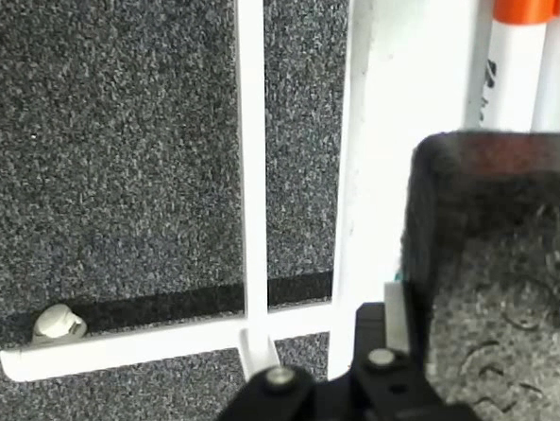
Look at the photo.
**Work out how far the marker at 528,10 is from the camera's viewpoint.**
The marker at 528,10 lies at roughly 179 mm from the camera.

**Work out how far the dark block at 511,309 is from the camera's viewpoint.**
The dark block at 511,309 lies at roughly 135 mm from the camera.

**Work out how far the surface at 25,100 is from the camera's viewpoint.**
The surface at 25,100 lies at roughly 965 mm from the camera.

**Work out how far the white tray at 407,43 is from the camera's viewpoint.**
The white tray at 407,43 lies at roughly 188 mm from the camera.

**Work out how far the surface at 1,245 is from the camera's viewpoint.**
The surface at 1,245 lies at roughly 1063 mm from the camera.

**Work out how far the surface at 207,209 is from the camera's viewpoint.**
The surface at 207,209 lies at roughly 1107 mm from the camera.

